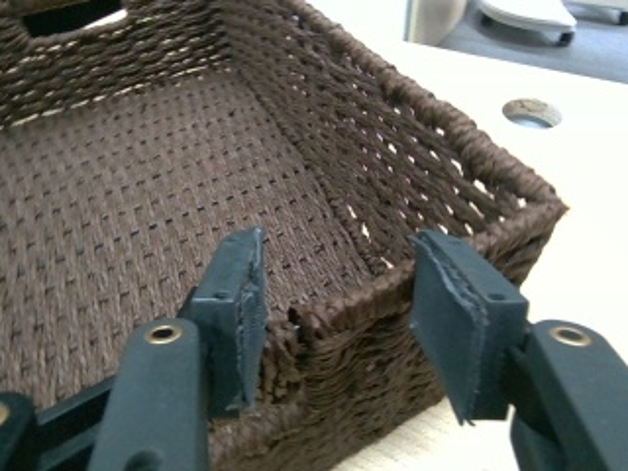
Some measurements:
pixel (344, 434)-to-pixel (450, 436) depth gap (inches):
1.1
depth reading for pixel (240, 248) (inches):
3.7
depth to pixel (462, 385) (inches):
3.0
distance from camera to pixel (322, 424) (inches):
6.1
